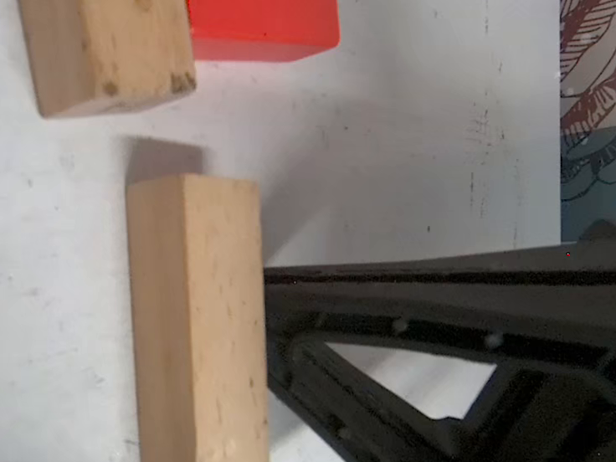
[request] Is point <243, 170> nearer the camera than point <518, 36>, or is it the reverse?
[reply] point <243, 170>
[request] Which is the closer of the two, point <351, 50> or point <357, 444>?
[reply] point <357, 444>
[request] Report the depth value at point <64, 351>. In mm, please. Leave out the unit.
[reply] 86
